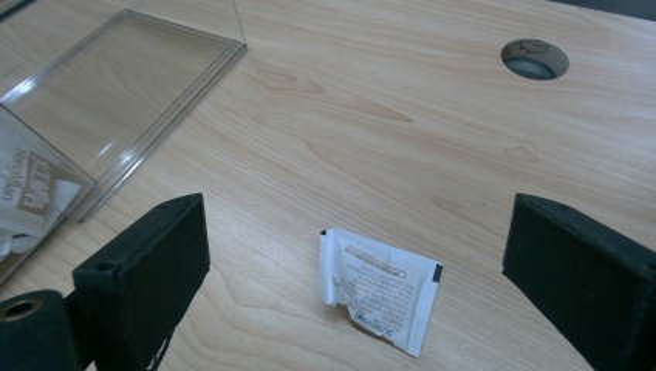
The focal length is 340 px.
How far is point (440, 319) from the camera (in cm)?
16.9
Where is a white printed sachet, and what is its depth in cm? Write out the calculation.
Position in the image: (379, 279)
Edges: (320, 273), (430, 310)
Apparent size = sqrt((430 - 320)^2 + (310 - 273)^2) = 116 px
Physical size: about 5.9 cm
Distance from the camera = focal length * physical size / apparent size = 340 * 5.9 / 116 = 17.3 cm
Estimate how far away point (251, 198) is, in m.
0.213
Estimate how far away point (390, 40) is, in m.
0.286
